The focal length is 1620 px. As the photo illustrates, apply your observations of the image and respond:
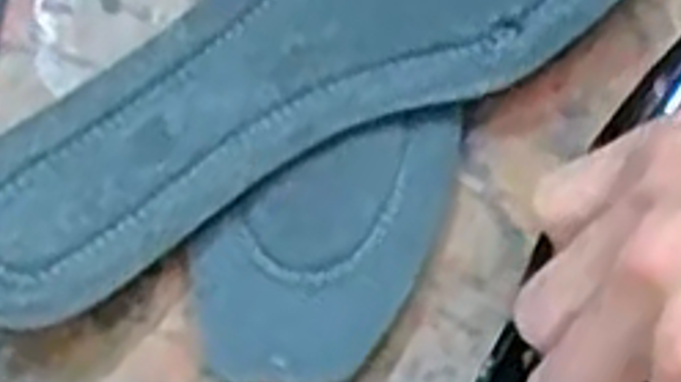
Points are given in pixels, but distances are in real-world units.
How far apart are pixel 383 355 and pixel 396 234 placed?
34mm

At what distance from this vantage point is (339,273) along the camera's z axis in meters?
0.448

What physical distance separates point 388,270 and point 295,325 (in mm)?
30

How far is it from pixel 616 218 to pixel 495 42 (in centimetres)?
9.6

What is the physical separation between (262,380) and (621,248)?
11.9 cm

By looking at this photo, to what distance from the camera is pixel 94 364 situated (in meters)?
0.451

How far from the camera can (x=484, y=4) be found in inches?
17.84

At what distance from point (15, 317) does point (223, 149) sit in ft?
0.236

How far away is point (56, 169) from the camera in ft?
1.463

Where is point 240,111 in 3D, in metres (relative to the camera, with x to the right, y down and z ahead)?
(-0.028, -0.022, 0.455)

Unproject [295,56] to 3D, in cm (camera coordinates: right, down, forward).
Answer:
(-1.3, -3.8, 45.8)

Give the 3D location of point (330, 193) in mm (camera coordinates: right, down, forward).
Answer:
(-3, 1, 455)

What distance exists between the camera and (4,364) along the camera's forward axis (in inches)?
17.82

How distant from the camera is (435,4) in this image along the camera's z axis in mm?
456

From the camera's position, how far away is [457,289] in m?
0.451

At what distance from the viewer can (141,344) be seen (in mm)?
451

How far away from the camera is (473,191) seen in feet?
1.523
